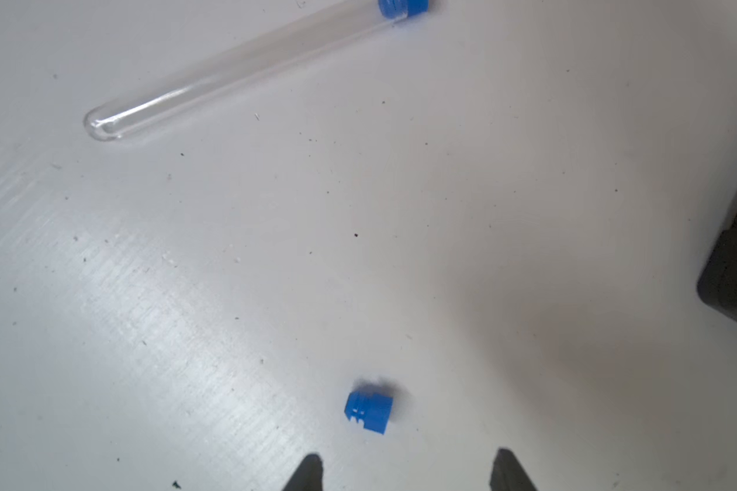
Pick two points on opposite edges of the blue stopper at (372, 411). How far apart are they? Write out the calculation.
Real size: about 2.1 cm
Opposite edges: (346, 404), (389, 416)
Size in pixels = sqrt((389 - 346)^2 + (416 - 404)^2) = 45 px
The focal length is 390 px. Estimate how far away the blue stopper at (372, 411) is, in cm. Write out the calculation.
Distance from the camera = focal length * real size / size in pixels = 390 * 2.1 / 45 = 18.2 cm
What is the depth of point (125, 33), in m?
0.18
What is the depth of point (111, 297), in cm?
18.2
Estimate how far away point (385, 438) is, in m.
0.20
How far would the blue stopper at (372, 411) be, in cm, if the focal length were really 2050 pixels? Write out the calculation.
Distance from the camera = focal length * real size / size in pixels = 2050 * 2.1 / 45 = 95.7 cm
